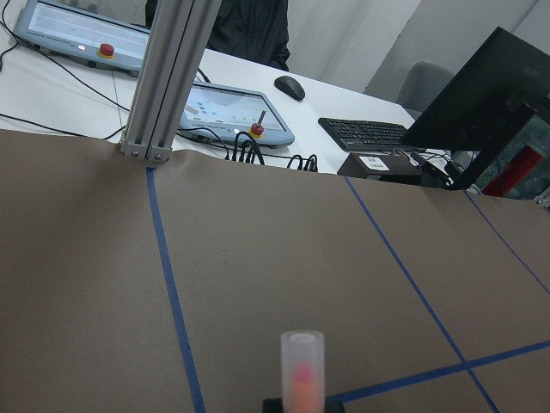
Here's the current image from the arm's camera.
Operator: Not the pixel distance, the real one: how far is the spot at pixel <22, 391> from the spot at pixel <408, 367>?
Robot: 43 centimetres
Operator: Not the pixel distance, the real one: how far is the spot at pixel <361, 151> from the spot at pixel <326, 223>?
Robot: 57 centimetres
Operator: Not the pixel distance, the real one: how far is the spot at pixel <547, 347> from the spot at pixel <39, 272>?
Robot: 78 centimetres
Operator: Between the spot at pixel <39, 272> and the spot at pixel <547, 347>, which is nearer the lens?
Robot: the spot at pixel <39, 272>
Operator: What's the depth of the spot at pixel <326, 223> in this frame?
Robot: 66 centimetres
